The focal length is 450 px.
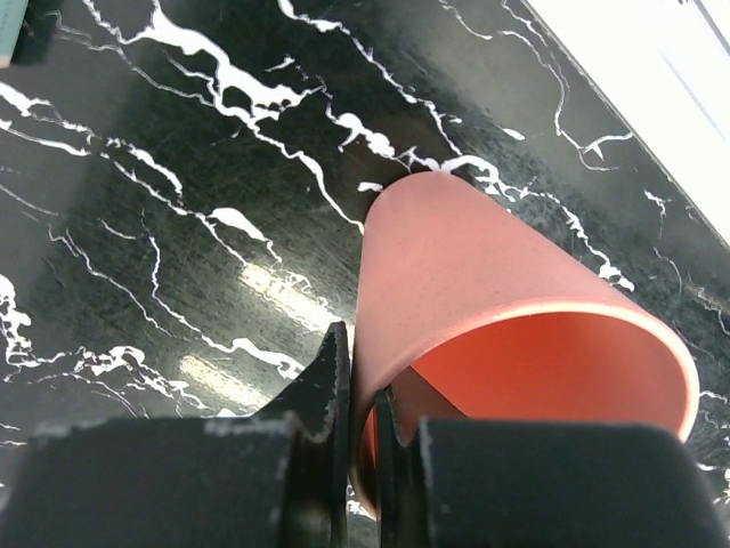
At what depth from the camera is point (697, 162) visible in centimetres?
21.5

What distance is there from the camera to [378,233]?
0.16m

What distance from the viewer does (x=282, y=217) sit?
0.21m

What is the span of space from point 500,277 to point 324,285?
0.14 m

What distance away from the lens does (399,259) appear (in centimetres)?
12.6

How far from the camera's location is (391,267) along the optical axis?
0.12m

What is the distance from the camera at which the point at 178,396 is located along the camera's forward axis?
0.26 meters

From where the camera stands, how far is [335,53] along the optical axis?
0.593 feet

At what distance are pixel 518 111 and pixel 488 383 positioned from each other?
0.12m

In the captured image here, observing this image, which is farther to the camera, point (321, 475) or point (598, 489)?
point (321, 475)

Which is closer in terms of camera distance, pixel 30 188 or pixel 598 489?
pixel 598 489

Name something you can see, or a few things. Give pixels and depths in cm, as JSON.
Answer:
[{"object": "salmon-pink cup", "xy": [502, 297], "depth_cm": 9.0}]

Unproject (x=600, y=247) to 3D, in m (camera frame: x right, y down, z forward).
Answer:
(0.121, -0.017, 0.232)

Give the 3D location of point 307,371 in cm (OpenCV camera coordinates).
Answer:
(-1.4, 2.1, 10.2)

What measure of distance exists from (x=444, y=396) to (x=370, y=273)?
6.1cm

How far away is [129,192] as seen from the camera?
0.20 m

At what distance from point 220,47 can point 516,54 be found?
12.1 centimetres

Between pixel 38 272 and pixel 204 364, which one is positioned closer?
pixel 38 272
